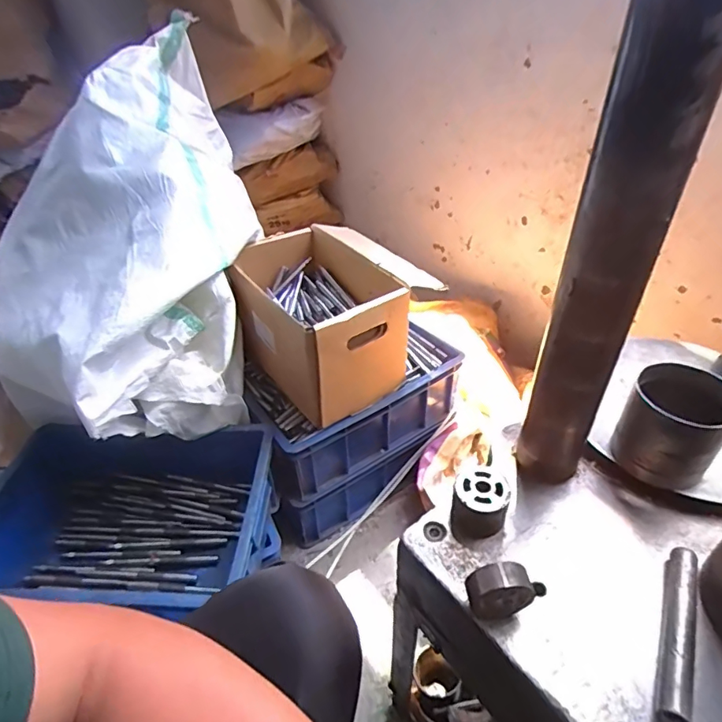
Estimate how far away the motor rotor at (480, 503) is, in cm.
46.7
